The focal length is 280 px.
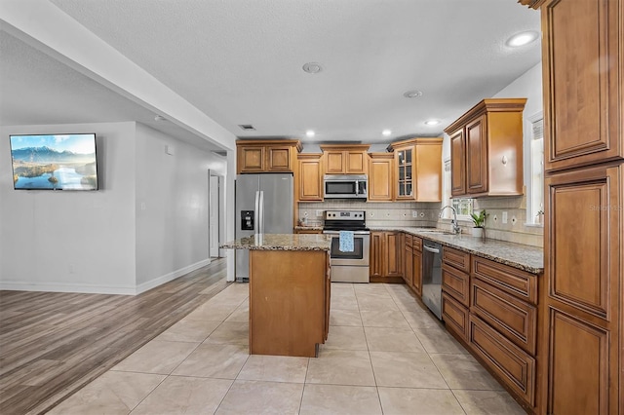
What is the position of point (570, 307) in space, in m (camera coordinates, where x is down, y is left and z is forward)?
(0.47, -1.22, 1.32)

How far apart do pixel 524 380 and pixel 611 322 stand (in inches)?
30.9

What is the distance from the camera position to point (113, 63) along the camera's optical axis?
2.25m

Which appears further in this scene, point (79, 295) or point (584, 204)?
point (79, 295)

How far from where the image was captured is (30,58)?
2.31m

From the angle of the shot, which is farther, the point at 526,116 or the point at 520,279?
the point at 526,116

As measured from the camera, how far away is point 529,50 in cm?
226

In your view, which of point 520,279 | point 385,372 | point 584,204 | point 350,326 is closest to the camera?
point 584,204

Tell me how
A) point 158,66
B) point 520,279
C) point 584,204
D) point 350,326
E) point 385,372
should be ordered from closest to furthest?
point 584,204
point 520,279
point 385,372
point 158,66
point 350,326

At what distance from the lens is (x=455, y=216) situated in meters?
3.88

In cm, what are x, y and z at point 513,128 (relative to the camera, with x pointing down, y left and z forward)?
(-76, -192, 267)

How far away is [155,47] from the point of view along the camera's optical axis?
2205 mm

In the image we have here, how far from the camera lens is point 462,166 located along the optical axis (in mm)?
3168

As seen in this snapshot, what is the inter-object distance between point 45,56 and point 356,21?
2504 millimetres

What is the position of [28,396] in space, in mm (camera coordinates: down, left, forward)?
(1241, 1853, 1835)

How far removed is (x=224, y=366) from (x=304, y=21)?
261 centimetres

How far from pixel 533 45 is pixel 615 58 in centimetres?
138

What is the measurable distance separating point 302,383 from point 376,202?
374 cm

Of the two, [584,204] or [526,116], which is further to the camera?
[526,116]

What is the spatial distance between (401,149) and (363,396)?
3.99 m

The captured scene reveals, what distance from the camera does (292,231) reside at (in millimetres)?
4781

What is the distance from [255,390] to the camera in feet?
6.27

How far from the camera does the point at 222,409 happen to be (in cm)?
172
